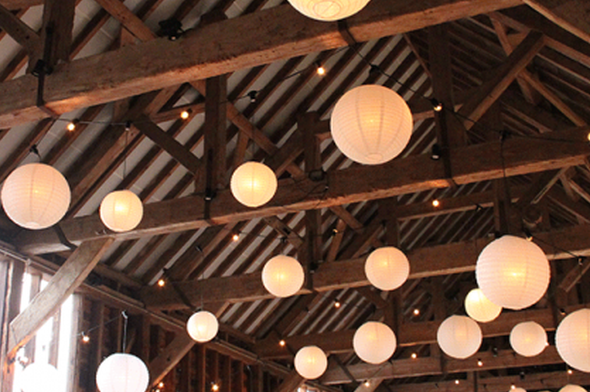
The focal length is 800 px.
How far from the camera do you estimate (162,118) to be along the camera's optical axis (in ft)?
26.9

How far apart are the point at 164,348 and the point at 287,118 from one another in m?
3.31

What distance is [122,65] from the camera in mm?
4982

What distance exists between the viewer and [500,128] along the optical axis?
831cm

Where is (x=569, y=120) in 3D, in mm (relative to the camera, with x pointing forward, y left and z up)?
(9504, -3208, 880)

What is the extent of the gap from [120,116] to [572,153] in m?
4.29

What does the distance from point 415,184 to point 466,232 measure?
8484 mm

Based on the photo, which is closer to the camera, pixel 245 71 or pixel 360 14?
pixel 360 14

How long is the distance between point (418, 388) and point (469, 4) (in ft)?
43.5

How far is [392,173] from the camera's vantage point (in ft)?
22.4

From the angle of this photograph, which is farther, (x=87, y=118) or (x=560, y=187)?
(x=560, y=187)

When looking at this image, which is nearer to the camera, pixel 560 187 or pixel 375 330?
pixel 375 330

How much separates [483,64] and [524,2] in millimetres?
5445

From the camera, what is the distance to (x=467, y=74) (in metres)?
10.2

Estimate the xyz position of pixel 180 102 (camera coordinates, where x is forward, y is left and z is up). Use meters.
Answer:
(8.56, 1.23, 1.00)

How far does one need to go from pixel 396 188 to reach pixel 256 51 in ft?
8.24

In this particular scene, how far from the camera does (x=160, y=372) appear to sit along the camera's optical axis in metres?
9.87

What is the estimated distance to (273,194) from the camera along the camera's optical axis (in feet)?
21.9

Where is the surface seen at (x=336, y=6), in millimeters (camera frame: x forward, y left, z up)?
(3349, -172, 794)

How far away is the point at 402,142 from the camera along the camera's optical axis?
15.5 ft

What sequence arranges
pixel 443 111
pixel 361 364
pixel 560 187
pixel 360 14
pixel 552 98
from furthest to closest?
pixel 361 364
pixel 560 187
pixel 552 98
pixel 443 111
pixel 360 14

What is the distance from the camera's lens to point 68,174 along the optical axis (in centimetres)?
813

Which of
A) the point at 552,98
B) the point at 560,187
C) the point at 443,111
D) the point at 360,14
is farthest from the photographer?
the point at 560,187
